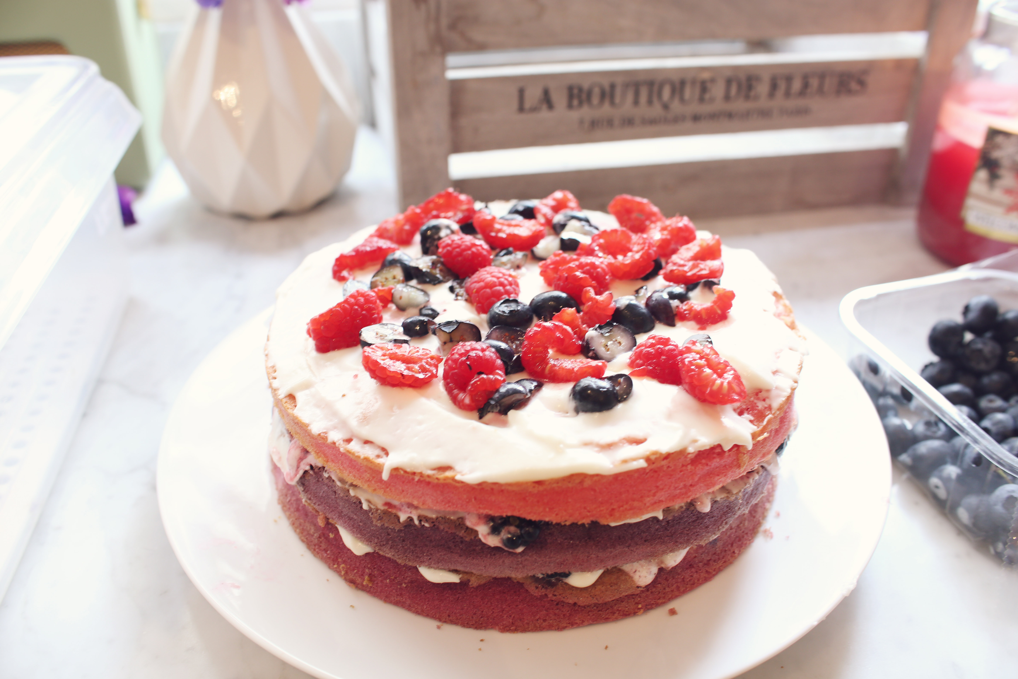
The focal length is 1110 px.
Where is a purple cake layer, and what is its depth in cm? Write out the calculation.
Position in the image: (538, 553)
Edges: (305, 500), (729, 524)
Apparent span = √((729 − 305)² + (524 − 500)²) = 425 px
Actual span ≈ 15.6 cm
Distance = focal length × actual span ÷ apparent span = 1110 × 15.6 ÷ 425 = 40.7 cm
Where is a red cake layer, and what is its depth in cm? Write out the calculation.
Position in the image: (508, 591)
Edges: (304, 543), (720, 571)
Apparent span = √((720 − 304)² + (571 − 543)²) = 417 px
Actual span ≈ 15.8 cm
Distance = focal length × actual span ÷ apparent span = 1110 × 15.8 ÷ 417 = 42.1 cm
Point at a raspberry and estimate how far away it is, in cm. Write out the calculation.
Position in the image: (400, 363)
Edges: (360, 358), (438, 368)
Apparent span = √((438 − 360)² + (368 − 358)²) = 79 px
Actual span ≈ 2.9 cm
Distance = focal length × actual span ÷ apparent span = 1110 × 2.9 ÷ 79 = 40.7 cm
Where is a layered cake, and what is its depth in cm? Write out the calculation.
Position in the image: (530, 409)
Edges: (274, 417), (791, 397)
Apparent span = √((791 − 274)² + (417 − 397)²) = 517 px
Actual span ≈ 19.5 cm
Distance = focal length × actual span ÷ apparent span = 1110 × 19.5 ÷ 517 = 41.9 cm
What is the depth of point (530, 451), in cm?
38.3
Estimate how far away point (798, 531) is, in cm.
44.8
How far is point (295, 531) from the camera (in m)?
0.45
